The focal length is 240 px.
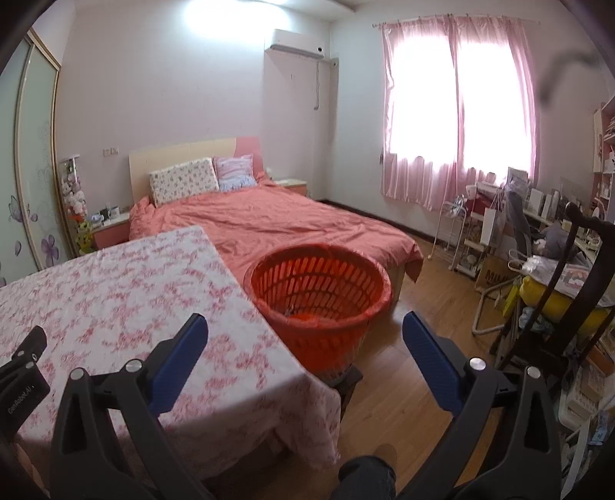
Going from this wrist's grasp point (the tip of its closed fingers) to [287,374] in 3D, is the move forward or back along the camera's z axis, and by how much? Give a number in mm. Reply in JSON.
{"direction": "forward", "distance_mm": 114}

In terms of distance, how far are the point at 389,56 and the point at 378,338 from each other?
9.595 feet

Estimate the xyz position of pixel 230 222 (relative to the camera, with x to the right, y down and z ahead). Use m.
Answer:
(-0.492, -0.184, 1.469)

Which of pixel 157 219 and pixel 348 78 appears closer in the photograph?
pixel 157 219

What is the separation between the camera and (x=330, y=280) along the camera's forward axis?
58.7cm

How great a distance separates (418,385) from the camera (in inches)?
34.99

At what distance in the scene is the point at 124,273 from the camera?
41.1cm

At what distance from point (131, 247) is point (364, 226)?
1.194 meters

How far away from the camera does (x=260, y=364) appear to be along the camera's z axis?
0.836 ft

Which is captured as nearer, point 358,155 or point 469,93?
point 469,93

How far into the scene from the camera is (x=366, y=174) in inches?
113.24

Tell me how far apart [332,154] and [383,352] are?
2.864m

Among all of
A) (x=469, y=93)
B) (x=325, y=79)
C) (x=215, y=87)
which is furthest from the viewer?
(x=325, y=79)

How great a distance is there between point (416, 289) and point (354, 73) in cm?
281.7

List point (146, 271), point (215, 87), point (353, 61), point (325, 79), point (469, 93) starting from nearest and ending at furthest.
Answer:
point (146, 271)
point (469, 93)
point (215, 87)
point (353, 61)
point (325, 79)

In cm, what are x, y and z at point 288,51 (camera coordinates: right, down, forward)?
(-22.7, -254.8, 220.8)

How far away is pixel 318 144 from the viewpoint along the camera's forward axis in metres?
3.138

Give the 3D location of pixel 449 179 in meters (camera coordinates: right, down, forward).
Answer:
(1.411, -0.702, 1.940)

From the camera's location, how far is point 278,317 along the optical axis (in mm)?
341

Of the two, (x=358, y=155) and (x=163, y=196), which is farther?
(x=358, y=155)

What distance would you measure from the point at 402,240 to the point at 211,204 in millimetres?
1517

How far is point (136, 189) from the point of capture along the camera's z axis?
5.998 ft

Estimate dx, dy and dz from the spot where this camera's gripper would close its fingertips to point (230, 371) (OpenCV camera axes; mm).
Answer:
(-89, 103, 112)

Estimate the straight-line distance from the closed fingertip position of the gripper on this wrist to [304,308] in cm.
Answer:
50.2

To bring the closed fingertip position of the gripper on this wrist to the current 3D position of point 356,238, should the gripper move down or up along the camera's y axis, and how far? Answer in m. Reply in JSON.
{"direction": "up", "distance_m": 0.102}

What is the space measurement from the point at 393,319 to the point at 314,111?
286.1cm

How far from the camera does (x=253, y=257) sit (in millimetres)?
1035
